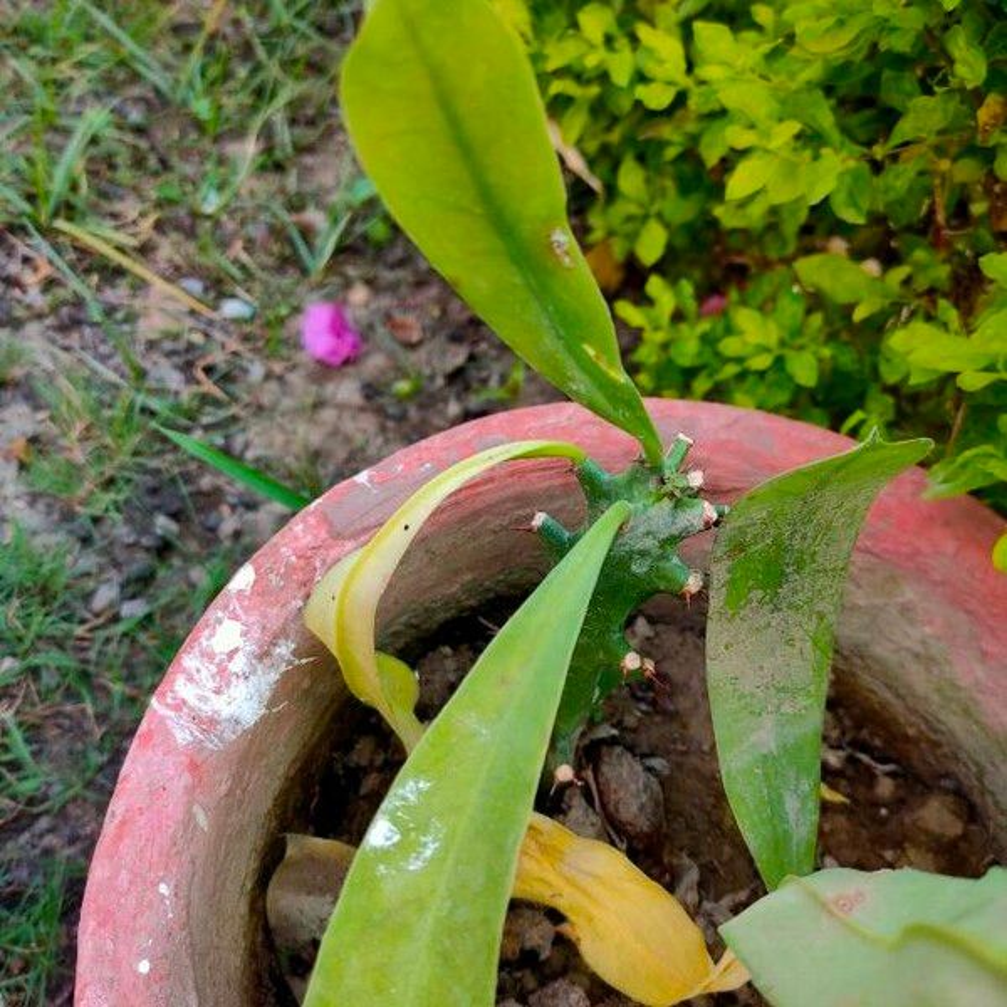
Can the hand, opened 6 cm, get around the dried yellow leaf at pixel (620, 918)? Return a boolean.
true

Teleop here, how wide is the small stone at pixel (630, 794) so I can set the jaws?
2 cm

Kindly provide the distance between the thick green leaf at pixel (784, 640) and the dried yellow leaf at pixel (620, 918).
Around 9 cm.

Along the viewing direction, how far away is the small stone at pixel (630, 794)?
About 62 cm from the camera.

